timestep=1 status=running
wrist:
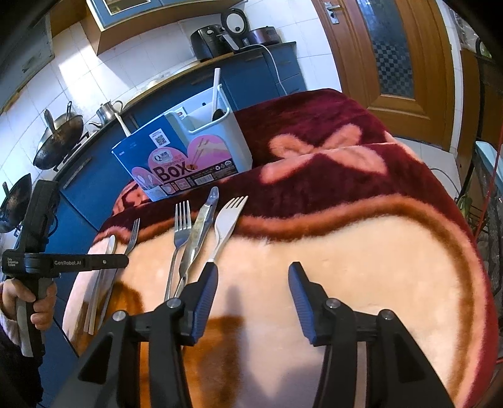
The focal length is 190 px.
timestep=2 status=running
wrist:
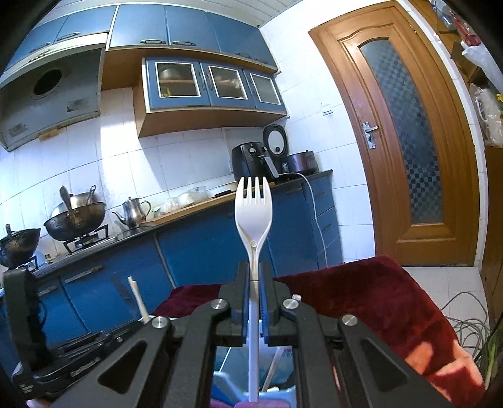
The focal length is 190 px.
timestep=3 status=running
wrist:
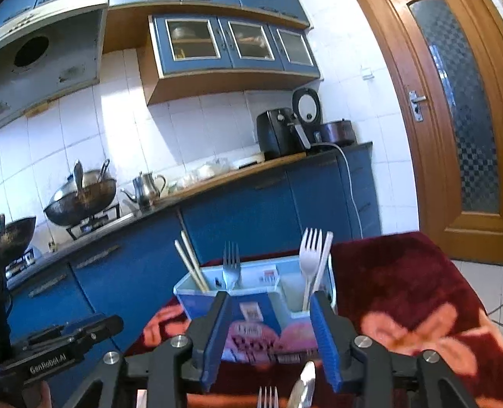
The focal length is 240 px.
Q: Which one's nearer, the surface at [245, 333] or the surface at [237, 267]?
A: surface at [245, 333]
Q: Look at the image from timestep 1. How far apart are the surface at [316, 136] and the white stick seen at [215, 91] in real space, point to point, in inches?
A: 6.1
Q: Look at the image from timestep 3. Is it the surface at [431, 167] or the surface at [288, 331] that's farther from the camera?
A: surface at [431, 167]
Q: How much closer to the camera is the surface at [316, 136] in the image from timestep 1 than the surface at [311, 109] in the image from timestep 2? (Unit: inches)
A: 39.6
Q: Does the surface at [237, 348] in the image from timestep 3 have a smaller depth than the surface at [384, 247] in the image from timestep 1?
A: No
